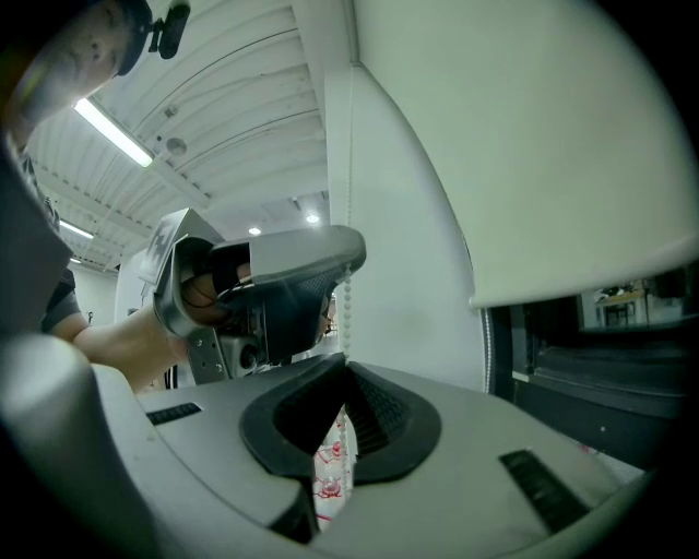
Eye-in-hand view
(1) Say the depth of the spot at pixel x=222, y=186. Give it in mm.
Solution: Somewhere near 1593 millimetres.
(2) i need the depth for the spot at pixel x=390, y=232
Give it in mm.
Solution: Estimated at 280 millimetres.
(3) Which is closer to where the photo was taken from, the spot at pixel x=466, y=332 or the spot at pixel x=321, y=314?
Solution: The spot at pixel x=321, y=314, it seems.
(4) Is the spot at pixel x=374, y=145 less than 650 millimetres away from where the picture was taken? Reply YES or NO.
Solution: YES.
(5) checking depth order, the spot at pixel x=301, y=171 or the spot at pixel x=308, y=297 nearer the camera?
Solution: the spot at pixel x=308, y=297
